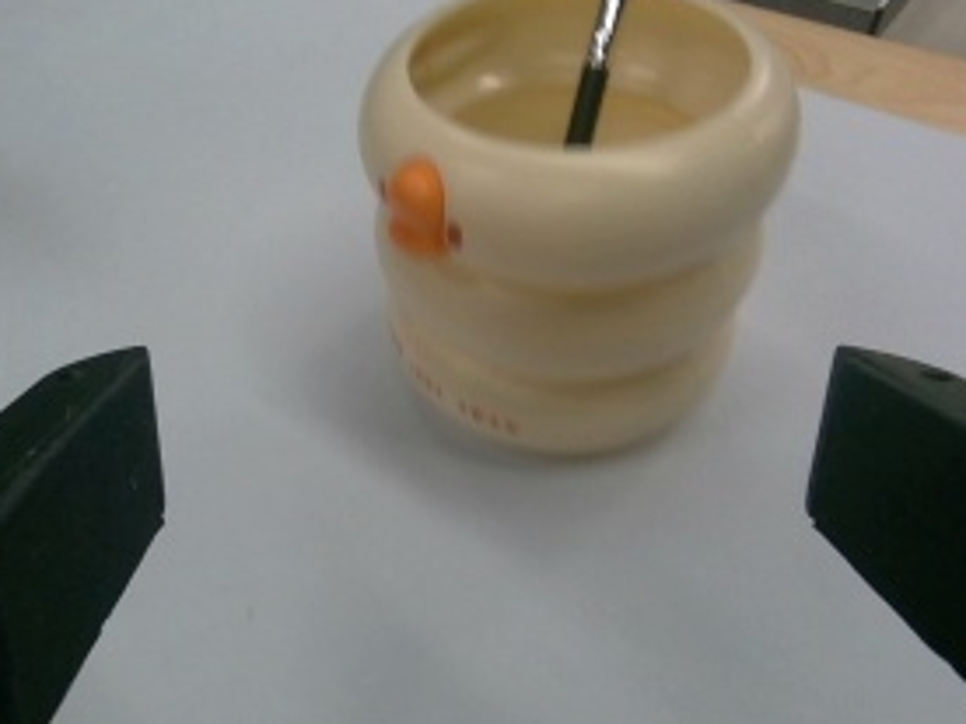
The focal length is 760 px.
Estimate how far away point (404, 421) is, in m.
0.234
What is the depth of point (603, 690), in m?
0.179
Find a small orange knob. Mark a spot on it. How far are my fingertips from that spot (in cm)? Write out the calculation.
Where the fingertips would meet: pixel (472, 393), depth ≈ 11.2 cm
Small orange knob: pixel (418, 208), depth ≈ 16.2 cm
Forward = object depth - fingertip depth = 16.2 - 11.2 = 5.0 cm
Right of the fingertips ≈ -0.7 cm
Down from the fingertips ≈ -3.7 cm
Total distance = √(forward² + right² + down²) = √(5.0² + (-0.7)² + (-3.7)²) = 6.3 cm
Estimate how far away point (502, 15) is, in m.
0.207
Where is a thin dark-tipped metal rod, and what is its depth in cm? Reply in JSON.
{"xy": [607, 22], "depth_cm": 19.9}
